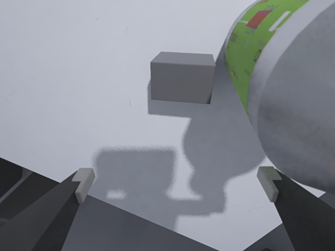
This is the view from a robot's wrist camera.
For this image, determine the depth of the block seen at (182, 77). The z-distance from the camera to the block seen at (182, 77) is 4.9 in.
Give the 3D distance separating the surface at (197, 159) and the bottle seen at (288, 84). The direct distance between the surface at (197, 159) and the bottle seen at (288, 84) works out to 6.4 in.
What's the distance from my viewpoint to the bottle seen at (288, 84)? Looking through the camera, the bottle seen at (288, 84) is about 2.0 in away.
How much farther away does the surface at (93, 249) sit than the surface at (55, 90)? The camera's distance to the surface at (93, 249) is greater than its distance to the surface at (55, 90) by 61.2 in.
